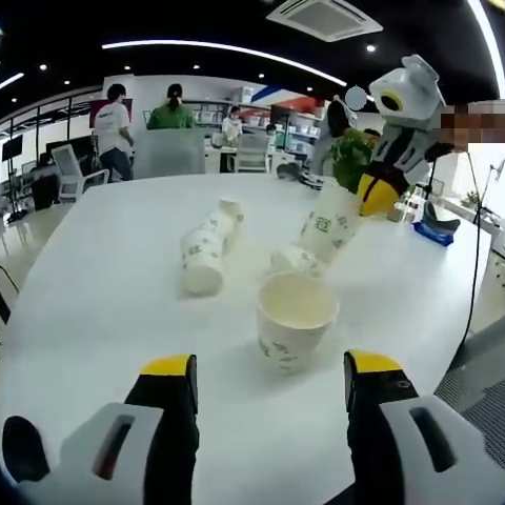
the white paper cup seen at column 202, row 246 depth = 304 mm
